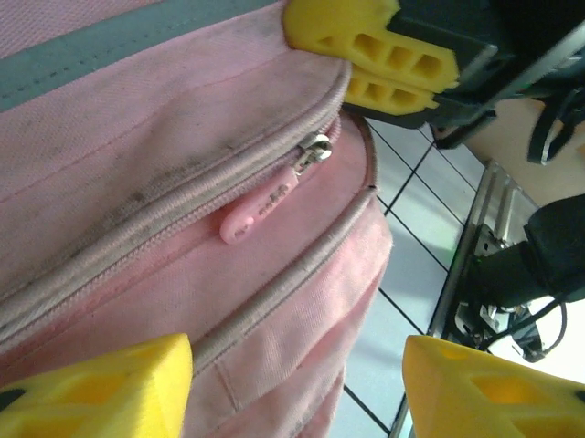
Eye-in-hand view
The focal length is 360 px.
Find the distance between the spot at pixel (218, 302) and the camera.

Maybe 11.5 cm.

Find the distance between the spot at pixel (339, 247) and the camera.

Maybe 15.1 cm.

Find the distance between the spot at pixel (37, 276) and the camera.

Maybe 8.5 cm.

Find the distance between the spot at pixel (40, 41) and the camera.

Maybe 8.8 cm.

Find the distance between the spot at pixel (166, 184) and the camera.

Maybe 9.6 cm.

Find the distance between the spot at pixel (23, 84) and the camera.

Maybe 8.7 cm.

